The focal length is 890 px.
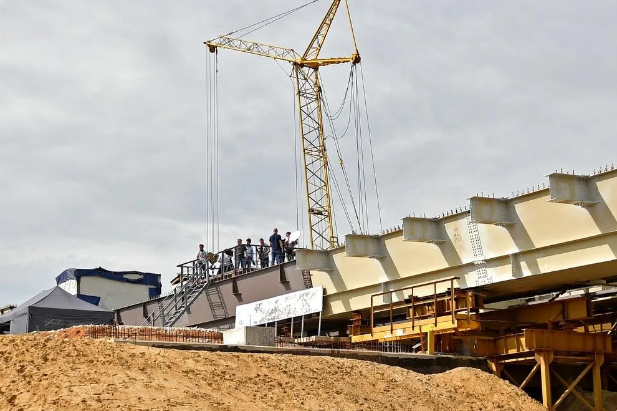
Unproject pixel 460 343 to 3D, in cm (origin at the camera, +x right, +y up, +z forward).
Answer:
(509, -466, 3027)

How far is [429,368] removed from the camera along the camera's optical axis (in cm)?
2802

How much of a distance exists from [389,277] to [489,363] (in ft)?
15.2

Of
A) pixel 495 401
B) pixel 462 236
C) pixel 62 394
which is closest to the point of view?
pixel 62 394

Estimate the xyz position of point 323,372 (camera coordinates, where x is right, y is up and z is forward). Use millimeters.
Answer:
(374, -4312, 23011)

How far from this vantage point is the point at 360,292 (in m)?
32.7

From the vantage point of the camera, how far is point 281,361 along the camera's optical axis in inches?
911

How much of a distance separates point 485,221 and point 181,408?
40.9ft

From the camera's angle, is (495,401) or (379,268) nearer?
(495,401)

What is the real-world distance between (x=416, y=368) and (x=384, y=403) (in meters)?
6.09

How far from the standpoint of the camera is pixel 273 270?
36.3 metres

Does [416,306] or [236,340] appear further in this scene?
[416,306]

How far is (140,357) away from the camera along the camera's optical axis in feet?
68.4

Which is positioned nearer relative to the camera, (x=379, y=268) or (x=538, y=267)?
(x=538, y=267)

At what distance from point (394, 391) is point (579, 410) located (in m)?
9.17

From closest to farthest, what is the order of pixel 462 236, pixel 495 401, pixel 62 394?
pixel 62 394, pixel 495 401, pixel 462 236

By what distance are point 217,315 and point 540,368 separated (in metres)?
14.3

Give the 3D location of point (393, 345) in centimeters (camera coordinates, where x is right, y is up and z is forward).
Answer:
(302, -498, 3195)

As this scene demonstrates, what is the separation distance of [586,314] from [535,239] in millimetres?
3273

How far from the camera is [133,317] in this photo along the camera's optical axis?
44919 mm

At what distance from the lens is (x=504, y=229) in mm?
27727

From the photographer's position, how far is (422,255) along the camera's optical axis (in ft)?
99.4

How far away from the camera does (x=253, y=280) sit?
37324 millimetres
